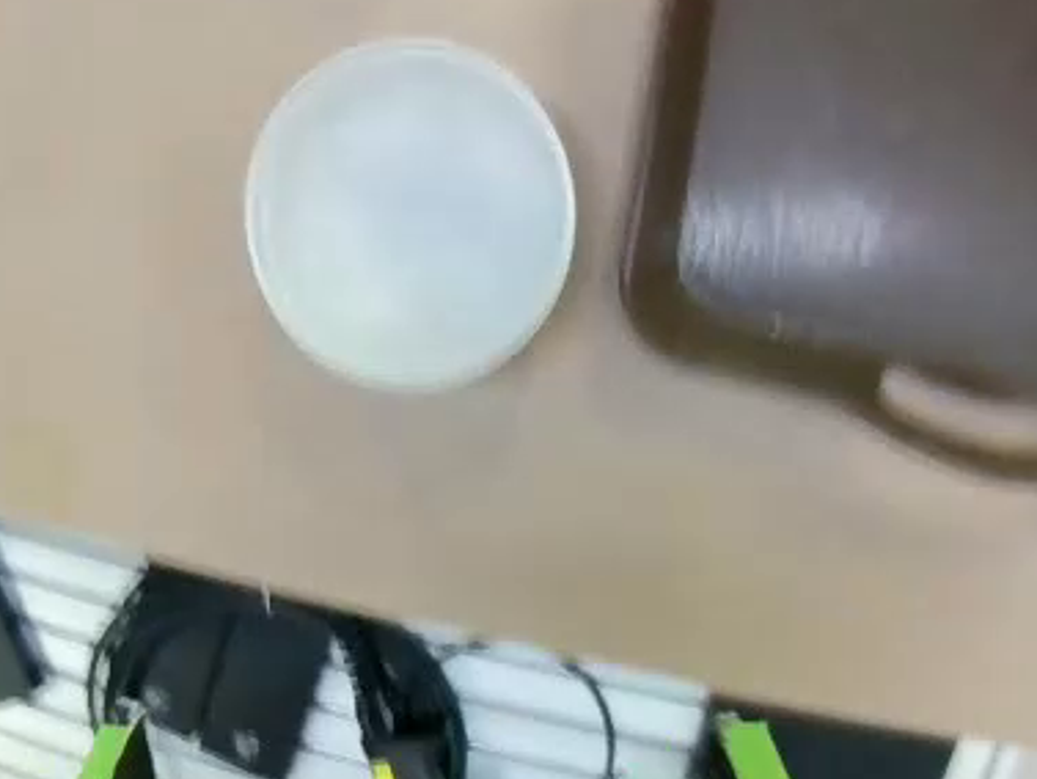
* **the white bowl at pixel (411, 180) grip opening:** 113 mm
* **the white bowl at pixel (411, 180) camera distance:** 371 mm
